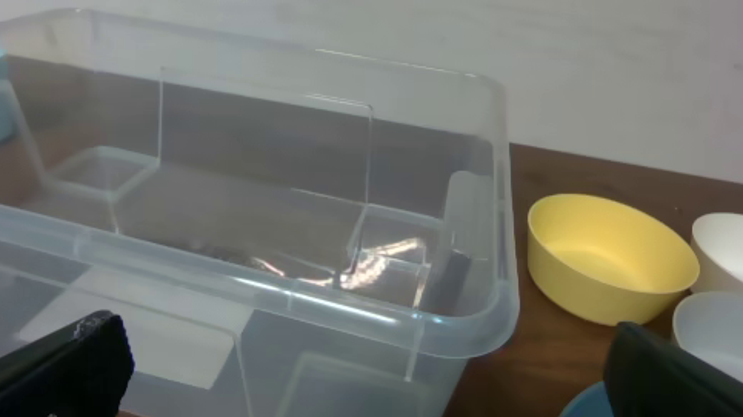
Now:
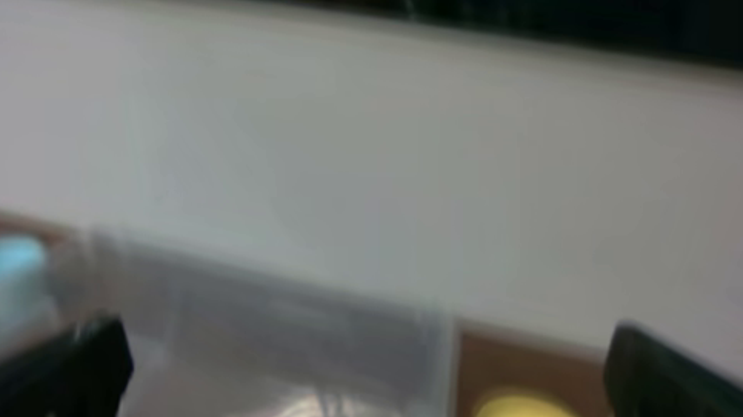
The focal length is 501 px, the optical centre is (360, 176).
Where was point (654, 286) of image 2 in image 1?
[740, 83]
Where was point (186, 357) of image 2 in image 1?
[182, 167]
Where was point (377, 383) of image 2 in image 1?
[409, 179]
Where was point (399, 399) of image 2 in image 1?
[435, 197]
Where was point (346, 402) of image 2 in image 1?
[372, 206]
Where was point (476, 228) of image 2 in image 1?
[522, 21]
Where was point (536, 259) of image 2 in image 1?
[594, 57]
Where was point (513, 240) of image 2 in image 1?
[567, 34]
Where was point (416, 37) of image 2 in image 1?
out of view
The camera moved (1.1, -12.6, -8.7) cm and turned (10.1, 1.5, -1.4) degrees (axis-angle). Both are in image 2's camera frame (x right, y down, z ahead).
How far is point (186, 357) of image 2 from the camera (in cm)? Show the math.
Match in image 1: (182, 167)
Lens distortion: small
With the camera's turn undone = (182, 167) rotated by (-10.1, -1.5, 1.4) degrees = (164, 252)
Shift in y = 252 − 357 = -105 px
Pixels from centre = 252 − 176 = 76 px
Depth = (focal length × move down − pixels from centre × move ahead) ÷ shift = (501 × (-12.6) − 76 × (-8.7)) ÷ (-105) = (-6312.6 − (-661.2)) ÷ (-105) = -5651.4 ÷ (-105) = 53.8 cm
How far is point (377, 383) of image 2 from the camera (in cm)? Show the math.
Match in image 1: (409, 179)
Lens distortion: small
With the camera's turn undone = (409, 179) rotated by (-10.1, -1.5, 1.4) degrees = (395, 269)
Shift in y = 269 − 383 = -114 px
Pixels from centre = 269 − 176 = 93 px
Depth = (focal length × move down − pixels from centre × move ahead) ÷ shift = (501 × (-12.6) − 93 × (-8.7)) ÷ (-114) = (-6312.6 − (-809.1)) ÷ (-114) = -5503.5 ÷ (-114) = 48.3 cm
